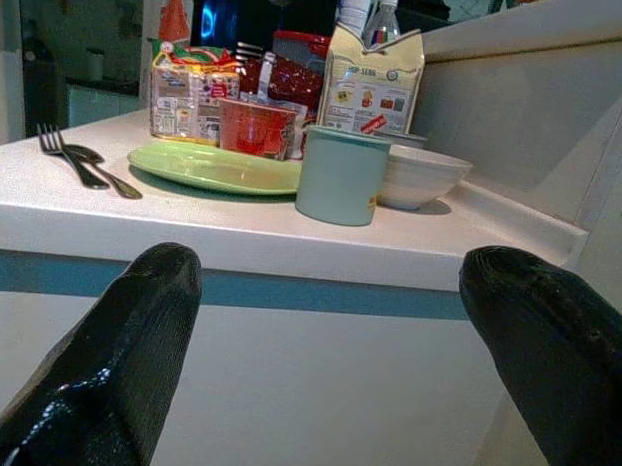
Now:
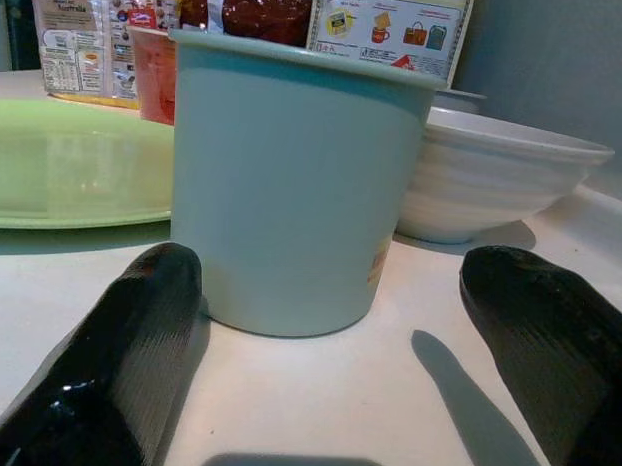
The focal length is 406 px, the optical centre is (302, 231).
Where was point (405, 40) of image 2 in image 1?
[381, 106]
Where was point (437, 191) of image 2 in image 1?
[398, 183]
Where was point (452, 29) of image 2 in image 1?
[407, 100]
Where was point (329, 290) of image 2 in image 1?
[363, 208]
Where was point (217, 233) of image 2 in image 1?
[329, 188]
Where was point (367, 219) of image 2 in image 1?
[375, 184]
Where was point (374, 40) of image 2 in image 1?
[363, 105]
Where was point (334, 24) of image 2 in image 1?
[340, 97]
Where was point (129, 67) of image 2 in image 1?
[207, 119]
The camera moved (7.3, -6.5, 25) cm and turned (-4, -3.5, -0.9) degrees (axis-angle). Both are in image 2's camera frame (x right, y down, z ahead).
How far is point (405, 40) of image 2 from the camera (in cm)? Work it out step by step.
Same point in image 1: (381, 106)
Lens distortion: small
Without the rotation = (381, 106) rotated by (4, 3.5, 0.9) degrees = (412, 74)
Shift in y = 74 − 40 = 34 px
Pixels from centre = 74 − 231 = -157 px
Depth = (focal length × move down − pixels from centre × move ahead) / shift = (406 × (-6.5) − (-157) × 25) / 34 = (-2639 − (-3925)) / 34 = 1286 / 34 = 37.8 cm
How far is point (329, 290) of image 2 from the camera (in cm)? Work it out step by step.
Same point in image 1: (363, 208)
Lens distortion: small
Without the rotation = (363, 208) rotated by (4, 3.5, 0.9) degrees = (390, 180)
Shift in y = 180 − 290 = -110 px
Pixels from centre = 180 − 231 = -51 px
Depth = (focal length × move down − pixels from centre × move ahead) / shift = (406 × (-6.5) − (-51) × 25) / (-110) = (-2639 − (-1275)) / (-110) = -1364 / (-110) = 12.4 cm
